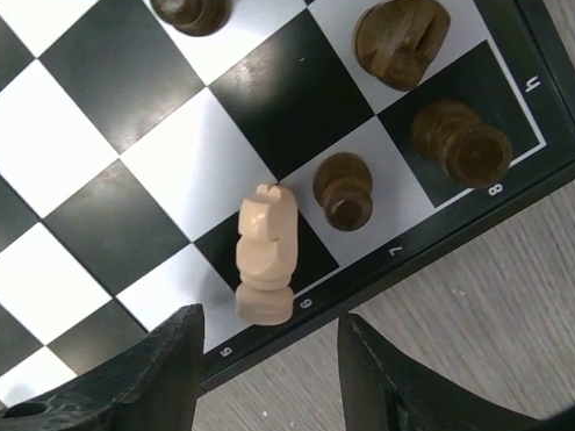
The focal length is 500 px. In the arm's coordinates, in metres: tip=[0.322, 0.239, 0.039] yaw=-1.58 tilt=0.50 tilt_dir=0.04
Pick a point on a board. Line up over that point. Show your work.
Board: pixel (33, 143)
Where the gripper would land: (266, 320)
Offset right in the image ≈ -0.064 m
Offset up in the image ≈ 0.050 m
Image right, in the arm's axes = (cos(yaw), sin(yaw)) = (cos(-1.58), sin(-1.58)) = (-0.009, -1.000)
Image up, in the arm's axes = (-sin(yaw), cos(yaw)) = (1.000, -0.009)
Move = offset right · image right + offset up · image up = -0.064 · (-0.009, -1.000) + 0.050 · (1.000, -0.009) = (0.051, 0.064) m
Target = tip + move = (0.322, 0.239) + (0.051, 0.064) = (0.373, 0.303) m
Distance to move = √(0.051² + 0.064²) = 0.082 m
Lined up to begin with (within 0.02 m)? 0.082 ≥ 0.02, so no
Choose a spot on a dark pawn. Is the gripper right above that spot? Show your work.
Dark pawn: pixel (344, 180)
Where the gripper would land: (266, 320)
Offset right in the image ≈ 0.020 m
Offset up in the image ≈ 0.045 m
Image right, in the arm's axes = (cos(yaw), sin(yaw)) = (cos(-1.58), sin(-1.58)) = (-0.009, -1.000)
Image up, in the arm's axes = (-sin(yaw), cos(yaw)) = (1.000, -0.009)
Move = offset right · image right + offset up · image up = 0.020 · (-0.009, -1.000) + 0.045 · (1.000, -0.009) = (0.045, -0.020) m
Target = tip + move = (0.322, 0.239) + (0.045, -0.020) = (0.367, 0.219) m
Distance to move = √(0.045² + (-0.020)²) = 0.049 m
Lined up (within 0.02 m)? 0.049 ≥ 0.02, so no
